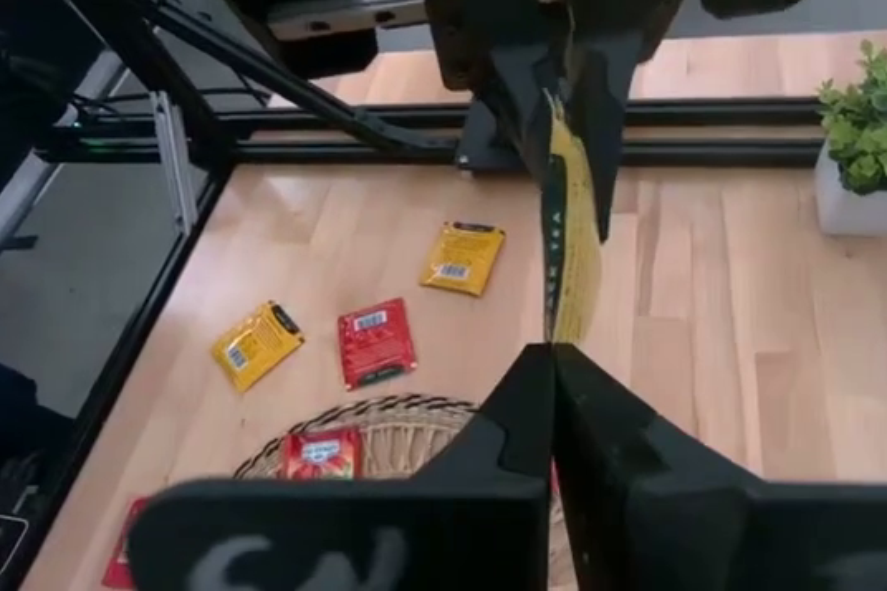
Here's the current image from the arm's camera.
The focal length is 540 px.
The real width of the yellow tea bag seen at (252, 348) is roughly 75 mm.
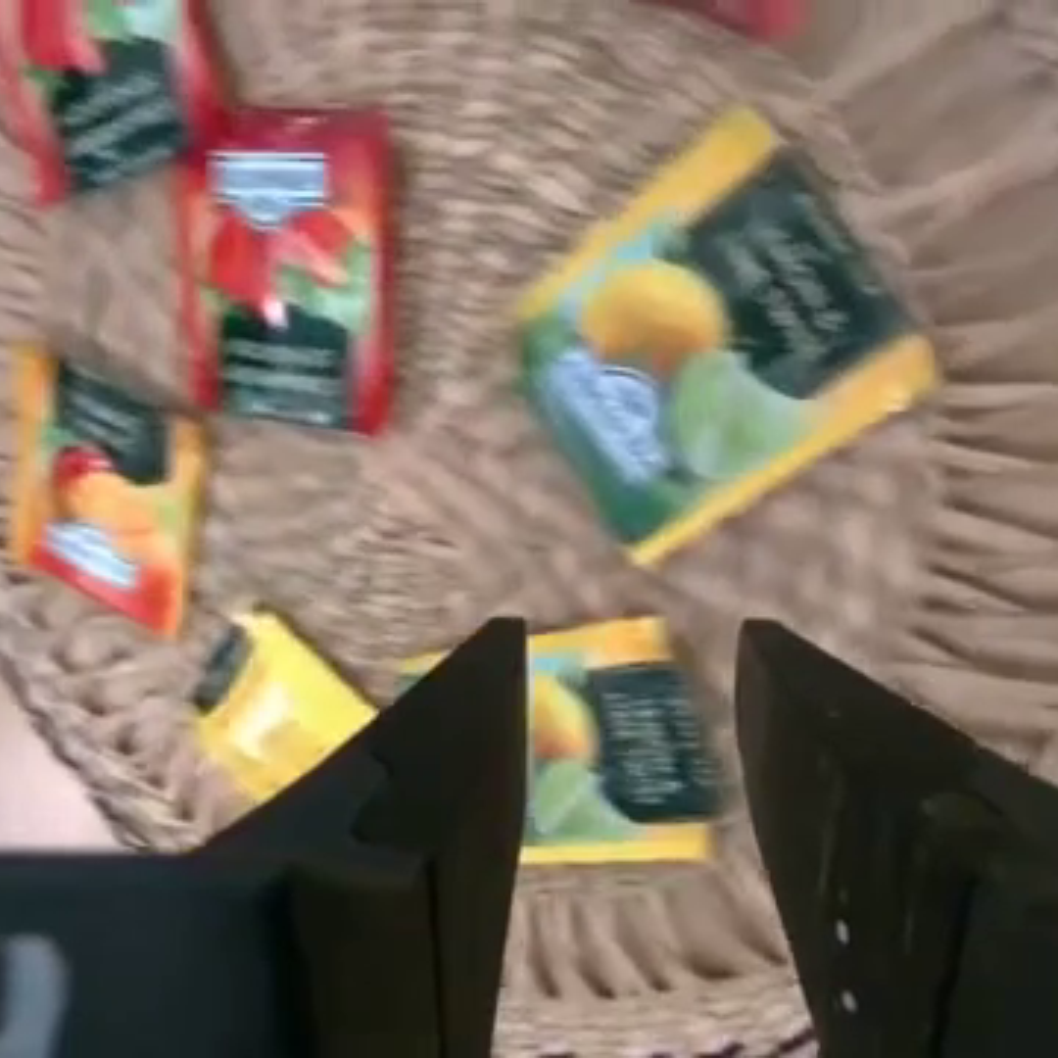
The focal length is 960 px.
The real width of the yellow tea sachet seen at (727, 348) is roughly 75 mm.
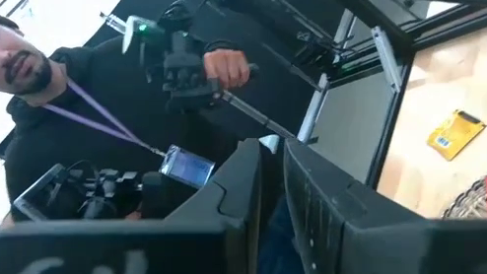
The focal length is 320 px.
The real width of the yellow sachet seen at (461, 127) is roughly 54 mm.
